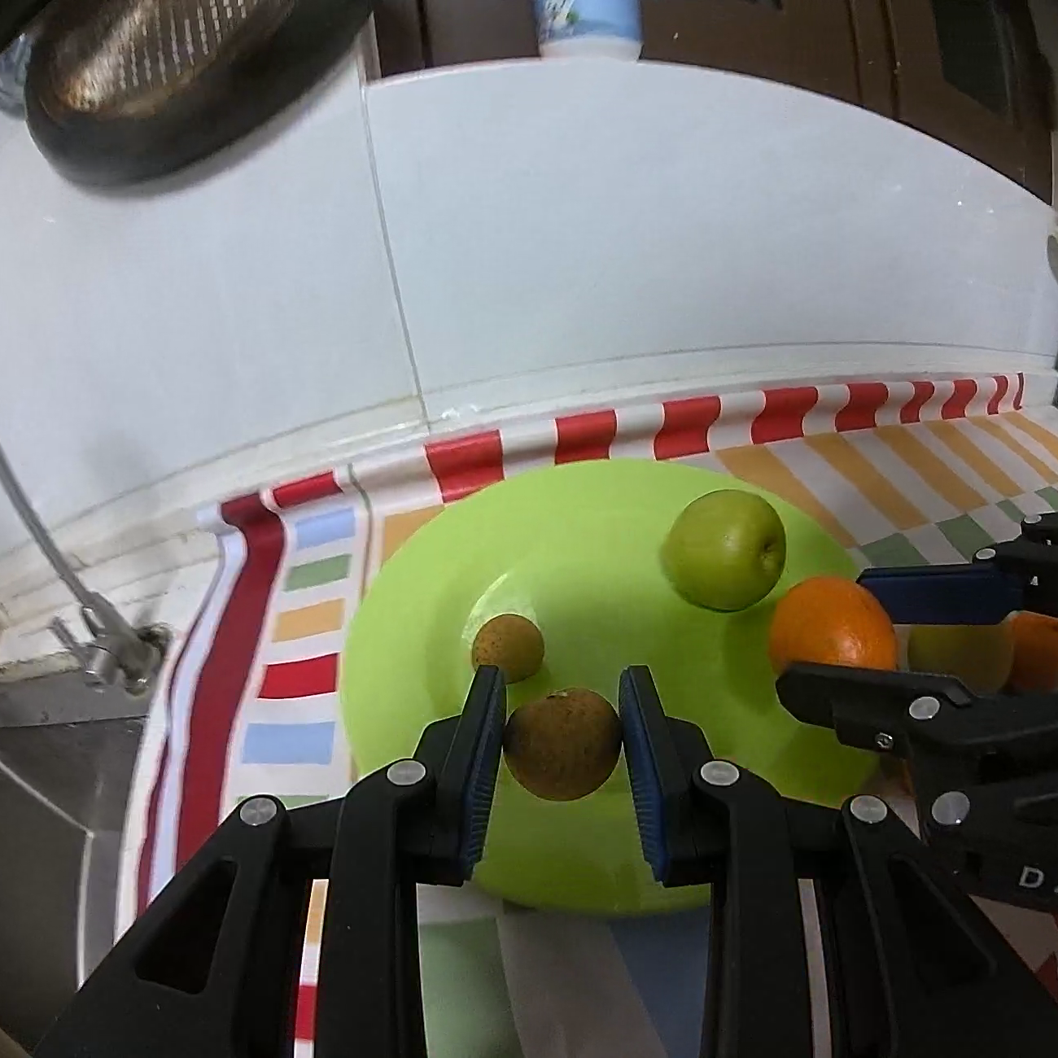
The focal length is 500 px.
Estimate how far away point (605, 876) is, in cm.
12.1
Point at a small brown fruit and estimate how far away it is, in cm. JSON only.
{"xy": [565, 740], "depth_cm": 10.2}
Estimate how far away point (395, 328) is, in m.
0.241
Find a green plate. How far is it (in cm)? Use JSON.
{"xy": [556, 545], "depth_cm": 24.3}
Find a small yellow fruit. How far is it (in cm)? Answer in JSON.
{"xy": [976, 655], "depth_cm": 13.2}
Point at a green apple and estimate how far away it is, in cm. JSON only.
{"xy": [723, 553], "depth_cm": 18.0}
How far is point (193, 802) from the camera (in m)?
0.147
